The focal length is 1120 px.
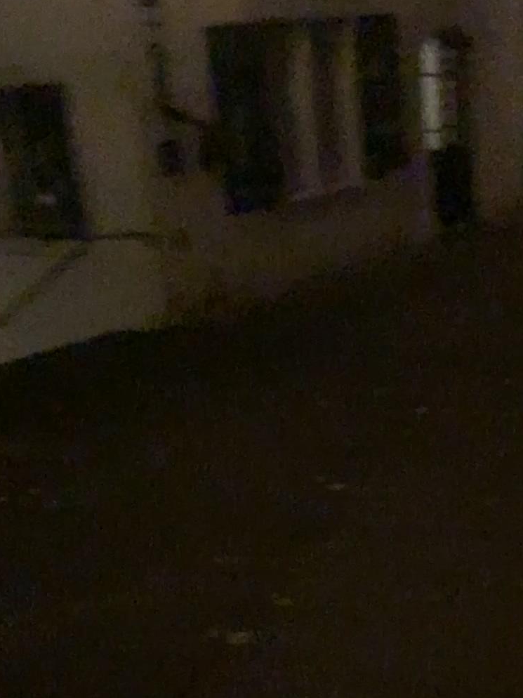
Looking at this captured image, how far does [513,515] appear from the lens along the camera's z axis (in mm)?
4821

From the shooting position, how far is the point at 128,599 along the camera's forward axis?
4412 mm

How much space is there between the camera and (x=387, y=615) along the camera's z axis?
13.0 feet

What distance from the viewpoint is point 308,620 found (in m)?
4.02
